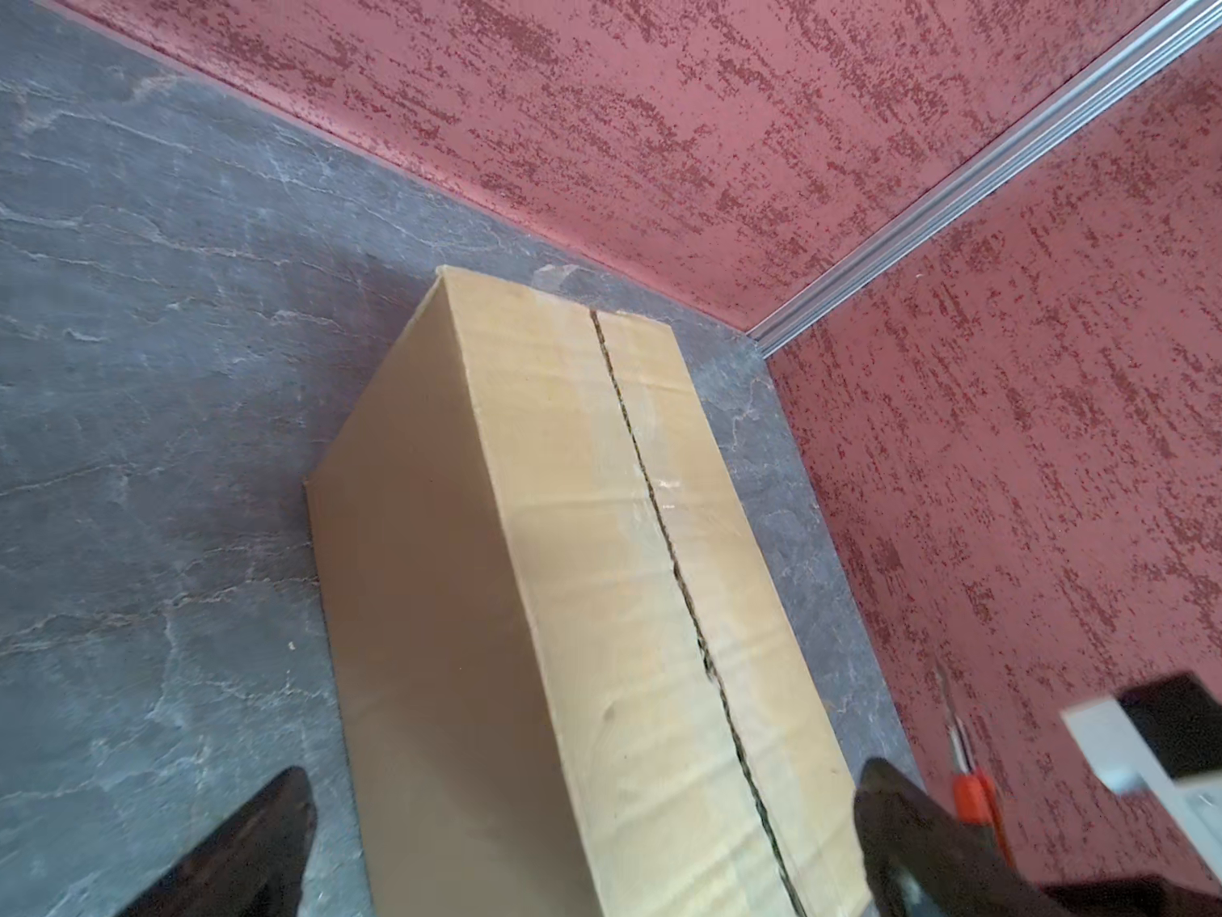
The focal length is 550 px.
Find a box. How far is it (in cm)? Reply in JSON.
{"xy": [571, 629], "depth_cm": 15.6}
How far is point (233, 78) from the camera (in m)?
0.38
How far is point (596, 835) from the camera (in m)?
0.14
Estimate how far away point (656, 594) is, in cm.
18.3
